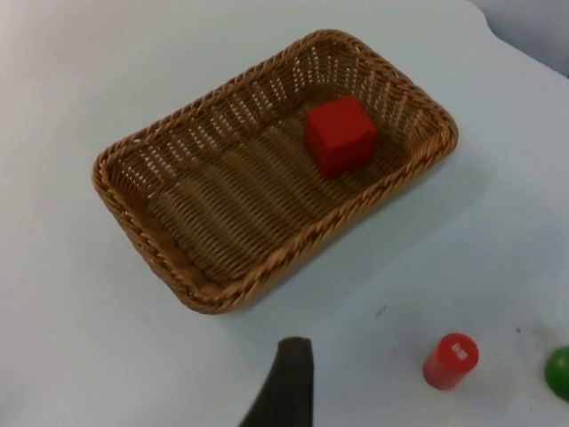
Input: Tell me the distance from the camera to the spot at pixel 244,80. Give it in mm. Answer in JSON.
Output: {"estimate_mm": 533}
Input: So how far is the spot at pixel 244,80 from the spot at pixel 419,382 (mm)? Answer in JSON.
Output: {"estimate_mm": 321}
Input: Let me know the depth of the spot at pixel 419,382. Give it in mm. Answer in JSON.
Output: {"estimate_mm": 445}
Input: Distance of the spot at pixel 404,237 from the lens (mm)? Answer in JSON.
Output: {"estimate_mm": 514}
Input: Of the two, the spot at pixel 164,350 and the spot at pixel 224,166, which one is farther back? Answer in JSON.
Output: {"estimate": "spot at pixel 224,166"}
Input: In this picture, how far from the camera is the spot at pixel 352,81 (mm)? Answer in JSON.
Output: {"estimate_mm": 576}
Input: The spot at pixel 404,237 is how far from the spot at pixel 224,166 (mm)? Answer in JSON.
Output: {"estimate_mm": 192}
